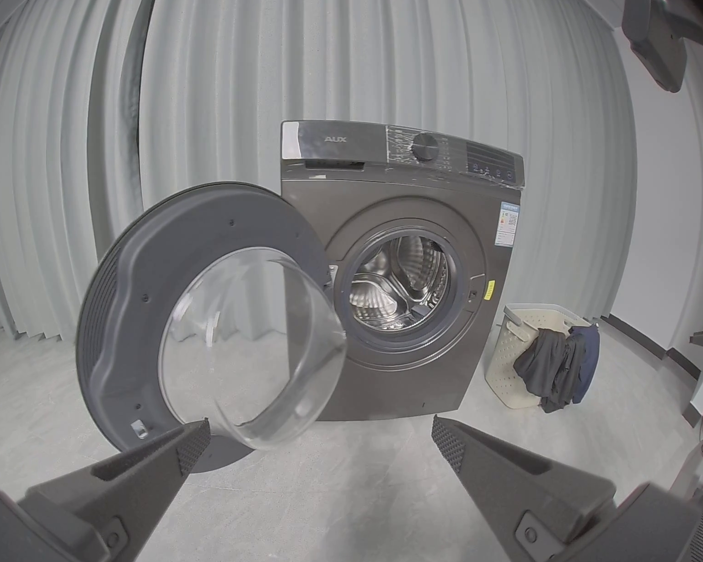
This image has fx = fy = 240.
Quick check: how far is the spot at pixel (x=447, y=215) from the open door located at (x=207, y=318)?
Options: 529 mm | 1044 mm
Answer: 529 mm
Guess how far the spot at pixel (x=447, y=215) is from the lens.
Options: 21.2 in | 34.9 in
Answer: 21.2 in
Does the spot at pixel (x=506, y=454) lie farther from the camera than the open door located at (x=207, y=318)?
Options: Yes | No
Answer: No
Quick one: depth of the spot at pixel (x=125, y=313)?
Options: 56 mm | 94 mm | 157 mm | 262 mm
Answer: 157 mm
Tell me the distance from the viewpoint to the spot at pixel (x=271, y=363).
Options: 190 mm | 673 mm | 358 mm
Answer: 358 mm
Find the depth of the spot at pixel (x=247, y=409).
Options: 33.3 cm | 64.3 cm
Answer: 33.3 cm
